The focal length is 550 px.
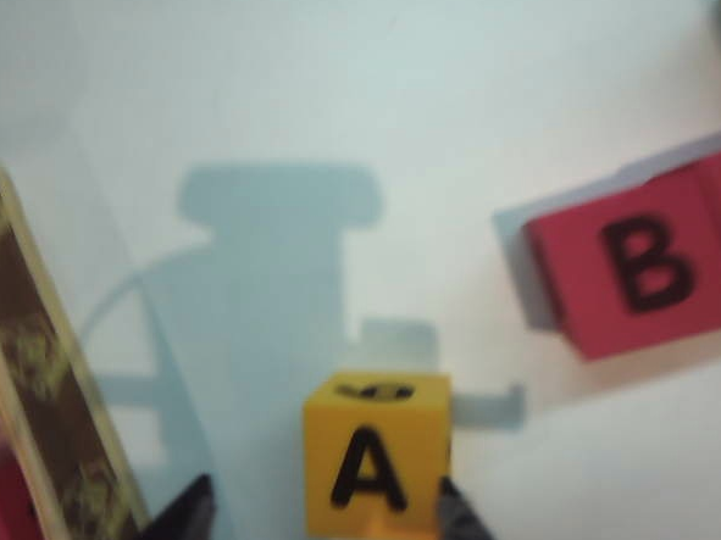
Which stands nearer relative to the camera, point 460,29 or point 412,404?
point 412,404

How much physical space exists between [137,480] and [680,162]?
0.277 m

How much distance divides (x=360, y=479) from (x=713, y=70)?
0.203 metres

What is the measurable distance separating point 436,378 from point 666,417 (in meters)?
0.091

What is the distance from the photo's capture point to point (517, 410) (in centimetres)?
22.9

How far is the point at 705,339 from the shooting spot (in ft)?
0.696

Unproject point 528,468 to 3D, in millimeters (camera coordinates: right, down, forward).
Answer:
(70, 83, 228)

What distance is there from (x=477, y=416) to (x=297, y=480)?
0.287ft

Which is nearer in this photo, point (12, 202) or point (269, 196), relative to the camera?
point (269, 196)

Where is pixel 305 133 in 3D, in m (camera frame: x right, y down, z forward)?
(-0.024, -0.060, 0.246)

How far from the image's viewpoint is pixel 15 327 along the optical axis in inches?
9.50

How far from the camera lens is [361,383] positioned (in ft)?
0.730

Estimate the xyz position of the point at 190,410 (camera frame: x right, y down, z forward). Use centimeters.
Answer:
(-7.9, 6.6, 26.2)

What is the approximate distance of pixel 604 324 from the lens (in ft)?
0.567

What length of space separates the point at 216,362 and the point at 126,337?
4.7 centimetres

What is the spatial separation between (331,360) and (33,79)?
0.656ft

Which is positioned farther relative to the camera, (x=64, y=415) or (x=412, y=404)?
(x=64, y=415)

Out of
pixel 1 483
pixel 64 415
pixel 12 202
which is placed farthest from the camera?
pixel 12 202

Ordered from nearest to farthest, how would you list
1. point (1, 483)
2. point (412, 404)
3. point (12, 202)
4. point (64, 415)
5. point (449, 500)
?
point (449, 500) → point (412, 404) → point (1, 483) → point (64, 415) → point (12, 202)

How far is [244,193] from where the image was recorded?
25.3 cm

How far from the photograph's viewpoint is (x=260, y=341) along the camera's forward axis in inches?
9.98

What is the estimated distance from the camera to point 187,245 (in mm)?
260

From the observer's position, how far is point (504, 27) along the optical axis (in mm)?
227
